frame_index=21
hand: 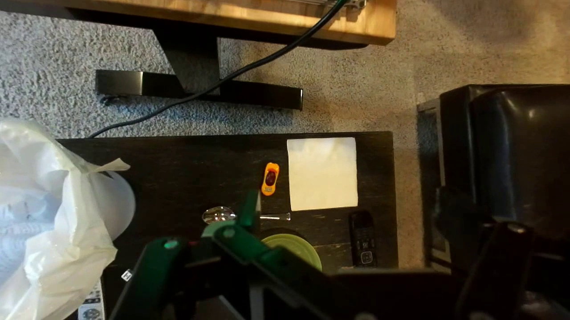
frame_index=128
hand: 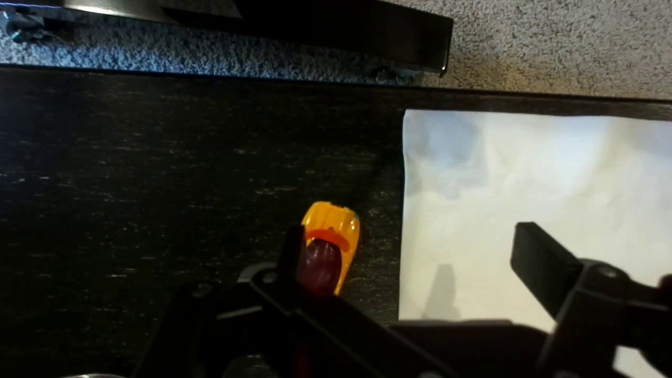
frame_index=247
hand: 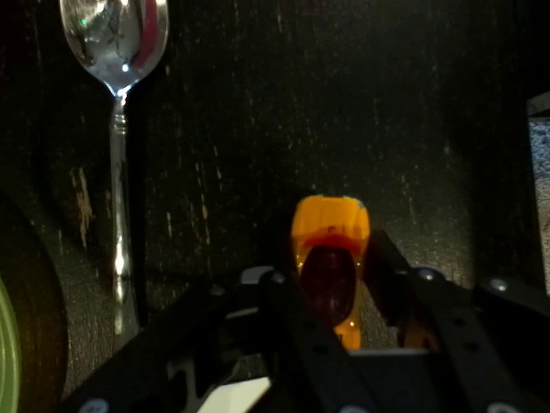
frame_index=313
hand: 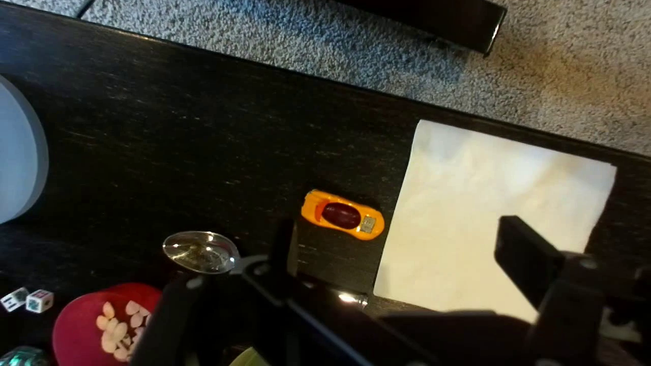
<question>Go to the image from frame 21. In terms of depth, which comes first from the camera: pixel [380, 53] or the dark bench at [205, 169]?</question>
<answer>the dark bench at [205, 169]</answer>
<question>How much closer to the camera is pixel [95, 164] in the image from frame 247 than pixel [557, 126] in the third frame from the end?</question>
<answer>1.5 in</answer>
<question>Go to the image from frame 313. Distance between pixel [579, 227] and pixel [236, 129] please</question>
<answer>approximately 12.1 in</answer>
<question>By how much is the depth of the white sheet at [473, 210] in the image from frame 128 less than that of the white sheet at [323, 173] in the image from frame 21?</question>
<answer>21.8 in</answer>
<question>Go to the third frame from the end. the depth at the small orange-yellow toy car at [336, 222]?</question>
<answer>approximately 7.4 in</answer>
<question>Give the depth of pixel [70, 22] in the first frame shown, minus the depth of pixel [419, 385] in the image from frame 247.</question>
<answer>38.0 in</answer>
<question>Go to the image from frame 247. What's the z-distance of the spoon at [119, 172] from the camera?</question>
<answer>approximately 6.8 in</answer>
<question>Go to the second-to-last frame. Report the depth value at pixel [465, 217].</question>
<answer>approximately 7.6 in</answer>
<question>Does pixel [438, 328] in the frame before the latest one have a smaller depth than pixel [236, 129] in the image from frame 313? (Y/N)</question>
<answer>Y</answer>
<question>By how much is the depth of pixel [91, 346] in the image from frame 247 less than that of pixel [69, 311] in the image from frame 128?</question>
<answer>1.2 in</answer>
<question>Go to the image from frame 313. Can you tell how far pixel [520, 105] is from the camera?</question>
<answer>approximately 26.7 in</answer>
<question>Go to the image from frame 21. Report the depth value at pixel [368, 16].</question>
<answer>approximately 18.4 in</answer>
